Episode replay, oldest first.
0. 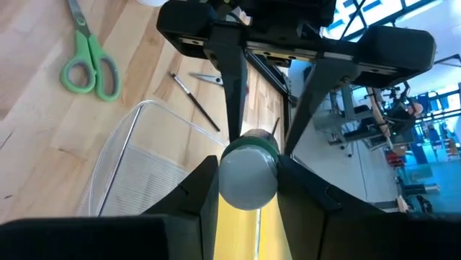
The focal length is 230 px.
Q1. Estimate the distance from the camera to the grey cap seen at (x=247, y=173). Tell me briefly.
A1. Around 95 millimeters.

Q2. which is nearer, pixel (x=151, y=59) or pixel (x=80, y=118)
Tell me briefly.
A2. Pixel (x=80, y=118) is closer to the camera.

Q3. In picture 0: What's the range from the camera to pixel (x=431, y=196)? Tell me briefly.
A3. 3898 millimeters, roughly.

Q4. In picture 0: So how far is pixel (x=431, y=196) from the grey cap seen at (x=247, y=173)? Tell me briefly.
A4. 5205 millimeters

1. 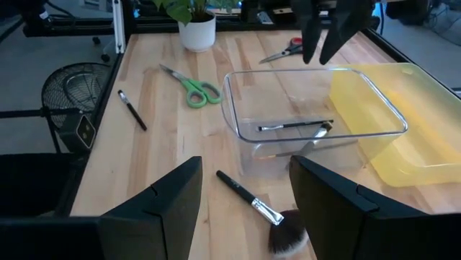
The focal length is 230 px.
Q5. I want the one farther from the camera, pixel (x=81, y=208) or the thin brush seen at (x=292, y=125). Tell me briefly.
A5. the thin brush seen at (x=292, y=125)

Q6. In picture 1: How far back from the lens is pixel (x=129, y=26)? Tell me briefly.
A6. Somewhere near 663 millimeters.

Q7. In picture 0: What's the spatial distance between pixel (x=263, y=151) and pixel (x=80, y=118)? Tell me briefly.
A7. About 290 millimeters, straight-line.

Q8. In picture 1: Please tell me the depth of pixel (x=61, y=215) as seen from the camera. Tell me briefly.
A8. Around 312 millimeters.

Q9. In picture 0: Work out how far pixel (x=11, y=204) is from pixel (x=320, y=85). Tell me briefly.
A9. Looks like 307 millimeters.

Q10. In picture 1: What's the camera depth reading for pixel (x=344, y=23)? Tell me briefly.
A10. 263 millimeters.

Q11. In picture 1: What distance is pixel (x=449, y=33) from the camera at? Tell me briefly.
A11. 2836 millimeters, roughly.

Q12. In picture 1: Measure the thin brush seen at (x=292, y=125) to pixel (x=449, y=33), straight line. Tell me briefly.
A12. It's about 3688 millimeters.

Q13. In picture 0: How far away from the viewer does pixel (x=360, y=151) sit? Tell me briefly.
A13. I'd estimate 4297 millimeters.

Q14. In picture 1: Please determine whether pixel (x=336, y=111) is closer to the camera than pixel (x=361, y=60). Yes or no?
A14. Yes.

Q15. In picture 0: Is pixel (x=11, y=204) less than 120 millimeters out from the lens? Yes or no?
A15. No.

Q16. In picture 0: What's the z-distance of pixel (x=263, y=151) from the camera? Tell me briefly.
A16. The depth is 98 millimeters.

